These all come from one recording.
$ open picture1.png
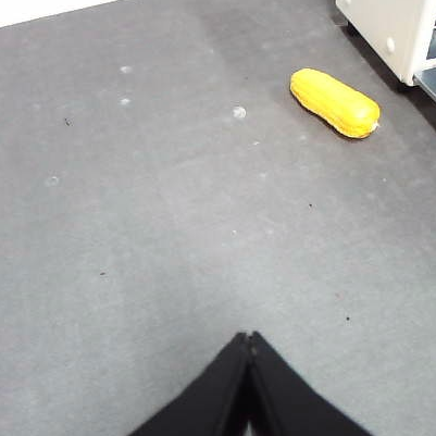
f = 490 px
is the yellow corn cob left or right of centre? right
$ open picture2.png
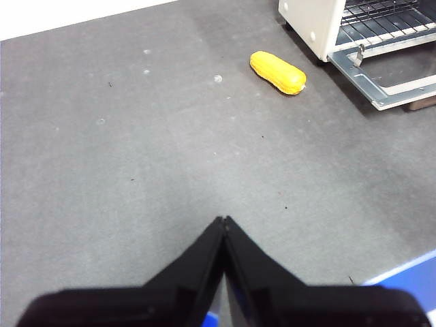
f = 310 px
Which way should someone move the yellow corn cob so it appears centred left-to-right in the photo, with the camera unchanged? left
